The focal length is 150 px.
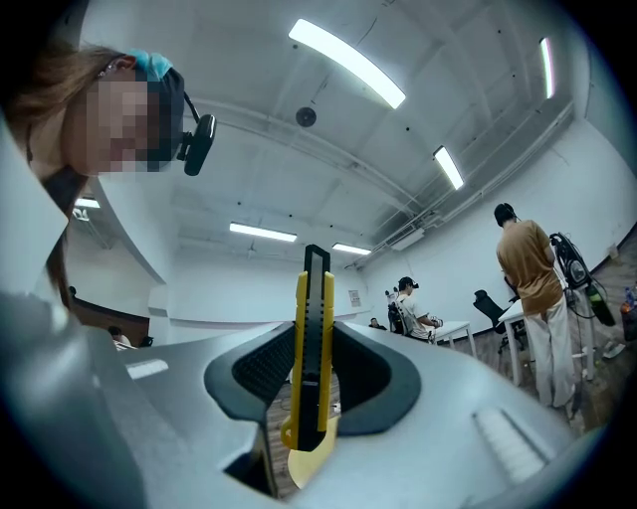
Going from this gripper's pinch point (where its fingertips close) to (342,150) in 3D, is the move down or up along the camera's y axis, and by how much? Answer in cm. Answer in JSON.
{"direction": "up", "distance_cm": 147.0}

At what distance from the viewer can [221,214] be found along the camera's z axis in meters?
2.48

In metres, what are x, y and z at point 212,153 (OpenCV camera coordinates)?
(-1.438, -1.338, 1.632)

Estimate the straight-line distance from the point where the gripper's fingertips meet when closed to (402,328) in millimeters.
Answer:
1905

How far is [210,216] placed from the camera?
242.9 cm

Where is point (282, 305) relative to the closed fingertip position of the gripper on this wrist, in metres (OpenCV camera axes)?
(-0.746, 1.199, 3.080)

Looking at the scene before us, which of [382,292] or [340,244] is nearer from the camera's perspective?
[340,244]

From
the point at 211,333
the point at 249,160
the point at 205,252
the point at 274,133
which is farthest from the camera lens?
the point at 205,252

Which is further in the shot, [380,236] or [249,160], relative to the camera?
[380,236]

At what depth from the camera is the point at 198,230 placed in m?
2.62

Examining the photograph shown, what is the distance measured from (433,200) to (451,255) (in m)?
1.40

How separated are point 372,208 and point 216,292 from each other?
3.71m

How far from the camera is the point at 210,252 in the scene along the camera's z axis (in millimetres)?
2926

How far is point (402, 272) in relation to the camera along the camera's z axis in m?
3.68

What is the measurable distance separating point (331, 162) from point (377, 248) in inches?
100.09

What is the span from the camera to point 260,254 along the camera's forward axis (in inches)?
134.04

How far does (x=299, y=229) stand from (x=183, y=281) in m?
2.65

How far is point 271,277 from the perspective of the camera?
335.9 cm

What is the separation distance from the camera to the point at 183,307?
86.39 inches

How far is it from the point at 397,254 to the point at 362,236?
3.719 feet

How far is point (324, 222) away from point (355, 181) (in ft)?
3.78

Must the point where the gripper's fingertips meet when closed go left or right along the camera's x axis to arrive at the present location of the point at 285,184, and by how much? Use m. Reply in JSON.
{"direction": "left", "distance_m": 0.496}

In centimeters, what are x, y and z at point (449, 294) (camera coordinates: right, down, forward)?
(294.3, 99.9, 260.0)

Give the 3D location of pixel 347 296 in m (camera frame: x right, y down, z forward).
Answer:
(0.915, 1.356, 4.153)

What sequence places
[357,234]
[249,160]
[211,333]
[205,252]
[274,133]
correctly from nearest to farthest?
[274,133] → [249,160] → [211,333] → [205,252] → [357,234]

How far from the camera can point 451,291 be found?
2568 mm

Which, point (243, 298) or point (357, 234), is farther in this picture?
point (357, 234)
